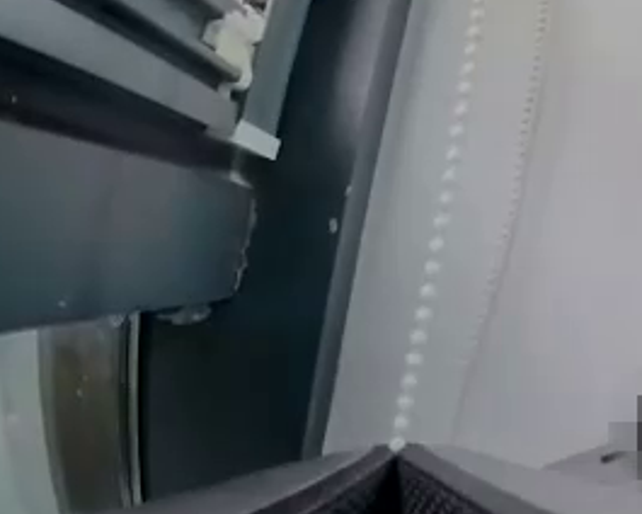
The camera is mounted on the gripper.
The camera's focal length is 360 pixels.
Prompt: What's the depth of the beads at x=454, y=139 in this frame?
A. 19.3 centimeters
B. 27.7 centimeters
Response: A.

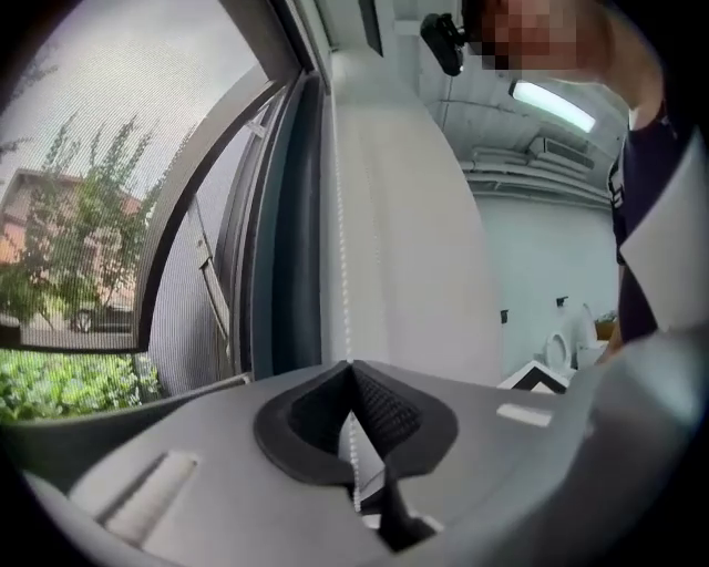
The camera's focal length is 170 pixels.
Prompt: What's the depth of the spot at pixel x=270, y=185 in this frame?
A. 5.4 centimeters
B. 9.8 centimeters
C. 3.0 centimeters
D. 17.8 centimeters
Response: D.

